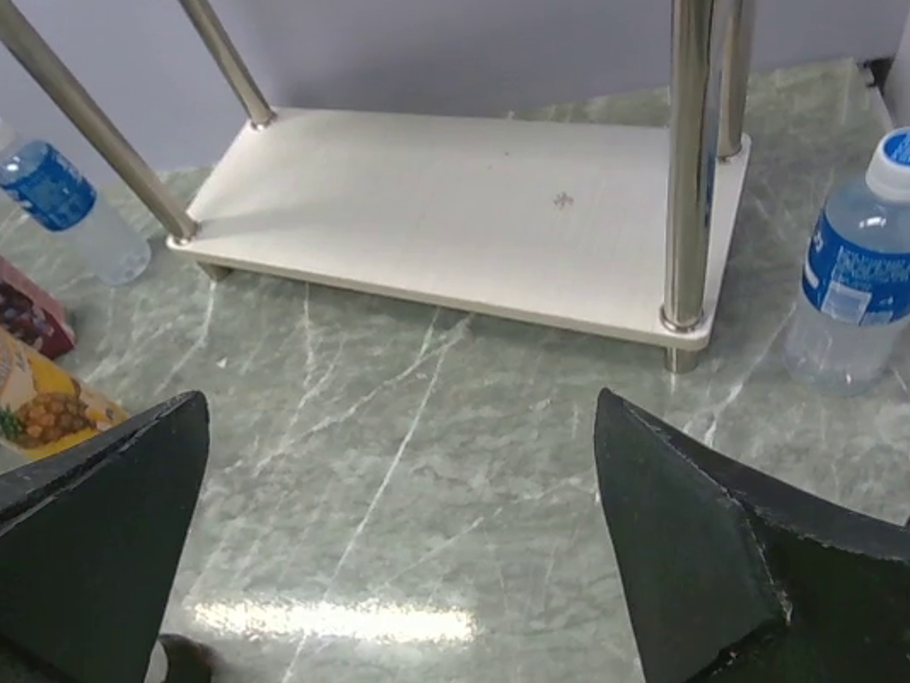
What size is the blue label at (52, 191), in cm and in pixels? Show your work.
Physical size ≈ 6.2 cm
Edges: (32, 170), (80, 219)
Size in the image = √((80 − 32)² + (219 − 170)²) = 69 px
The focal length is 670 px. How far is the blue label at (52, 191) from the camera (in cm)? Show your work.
Depth = focal length × physical size / size in the image = 670 × 6.2 / 69 = 60.2 cm
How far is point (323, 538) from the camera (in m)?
0.516
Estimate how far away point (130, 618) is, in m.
0.110
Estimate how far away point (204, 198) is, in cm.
67.9
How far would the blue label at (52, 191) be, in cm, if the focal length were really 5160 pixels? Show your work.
Depth = focal length × physical size / size in the image = 5160 × 6.2 / 69 = 463.7 cm
